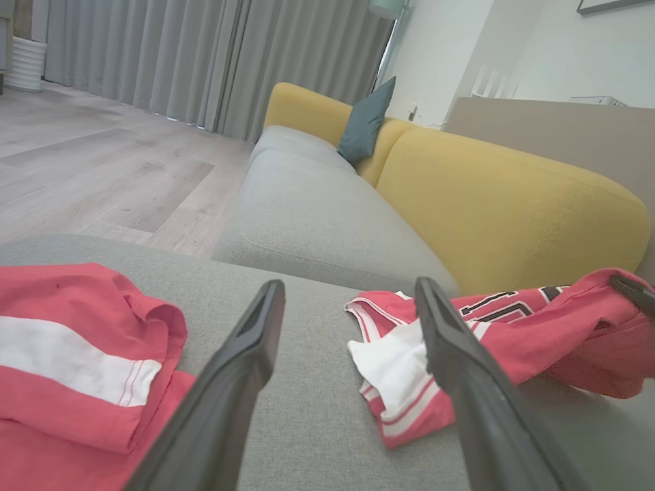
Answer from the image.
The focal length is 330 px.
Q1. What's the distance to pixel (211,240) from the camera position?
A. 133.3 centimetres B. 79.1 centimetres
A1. A

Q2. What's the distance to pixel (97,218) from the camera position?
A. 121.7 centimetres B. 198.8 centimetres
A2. A

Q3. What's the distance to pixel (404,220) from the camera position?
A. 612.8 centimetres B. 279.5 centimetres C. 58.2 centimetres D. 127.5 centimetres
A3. D

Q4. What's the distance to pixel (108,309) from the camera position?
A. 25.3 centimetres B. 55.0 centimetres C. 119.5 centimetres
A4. A

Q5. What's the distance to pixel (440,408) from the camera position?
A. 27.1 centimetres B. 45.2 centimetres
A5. A

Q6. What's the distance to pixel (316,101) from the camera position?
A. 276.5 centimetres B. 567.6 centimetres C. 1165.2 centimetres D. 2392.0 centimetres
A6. A

